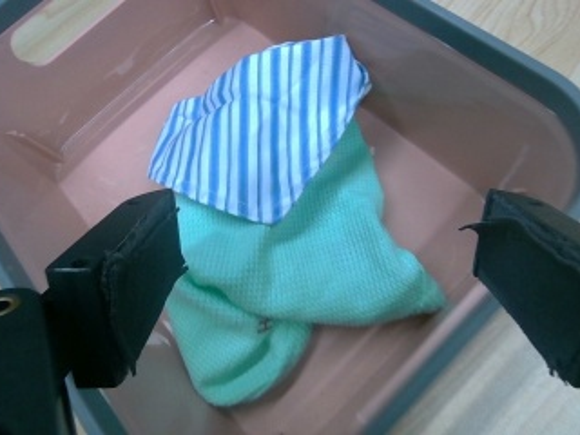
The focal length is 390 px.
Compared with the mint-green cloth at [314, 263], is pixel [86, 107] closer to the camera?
No.

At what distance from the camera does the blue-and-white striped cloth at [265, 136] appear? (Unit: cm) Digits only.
19

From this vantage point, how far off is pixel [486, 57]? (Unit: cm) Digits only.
16

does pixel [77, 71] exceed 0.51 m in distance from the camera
No.

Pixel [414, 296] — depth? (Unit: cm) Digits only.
18

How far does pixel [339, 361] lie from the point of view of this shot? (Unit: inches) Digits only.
8

